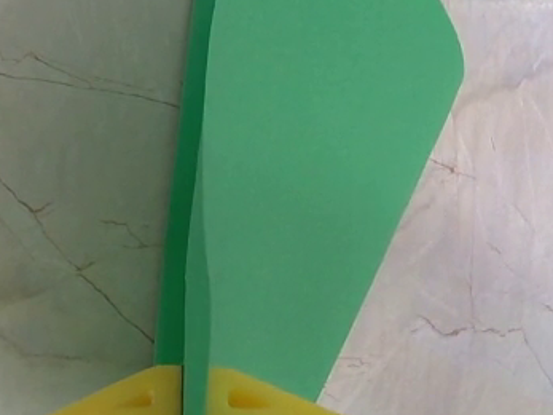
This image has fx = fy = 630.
Q1. Estimate the distance from the camera to pixel x=10, y=414. Give it in centimetres. Tell me briefly.
A1. Roughly 11.0 centimeters.

Q2. In this picture, how far from the camera is the green paper near x=324, y=134, in centimetres? Tell me briefly.
A2. Its depth is about 14.5 centimeters.

Q3. the depth at pixel x=58, y=102, in centimetres? Tell me briefly.
A3. The depth is 10.5 centimeters.

Q4. Guess how far pixel x=541, y=109 is from the lens. Give it in centimetres. Tell me briefly.
A4. 22.8 centimeters from the camera.

Q5. Is the gap between the camera and pixel x=408, y=284 smaller than 40 centimeters? Write 1 for yes and 0 for no.
A5. 1

Q6. What's the z-distance of pixel x=58, y=305 from the camera, in centimetres? Tell me briefly.
A6. It's roughly 11.2 centimeters from the lens.

